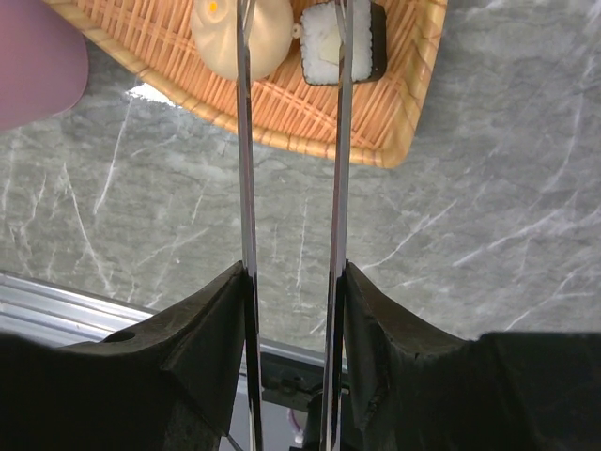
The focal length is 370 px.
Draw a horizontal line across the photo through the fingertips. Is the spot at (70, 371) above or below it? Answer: Below.
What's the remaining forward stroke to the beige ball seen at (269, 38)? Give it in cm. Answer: 11.2cm.
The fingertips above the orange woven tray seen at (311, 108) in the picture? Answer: No.
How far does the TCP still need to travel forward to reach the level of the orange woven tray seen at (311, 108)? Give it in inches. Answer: 4.8in.
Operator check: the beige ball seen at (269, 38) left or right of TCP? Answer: Left.
